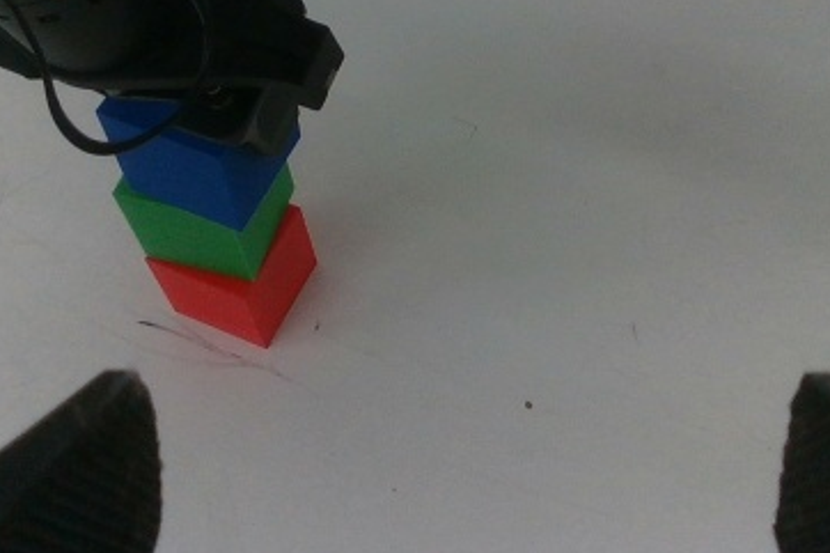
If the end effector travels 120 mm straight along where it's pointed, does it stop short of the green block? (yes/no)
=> yes
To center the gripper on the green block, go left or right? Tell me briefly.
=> Relative to the gripper, the green block is on the left.
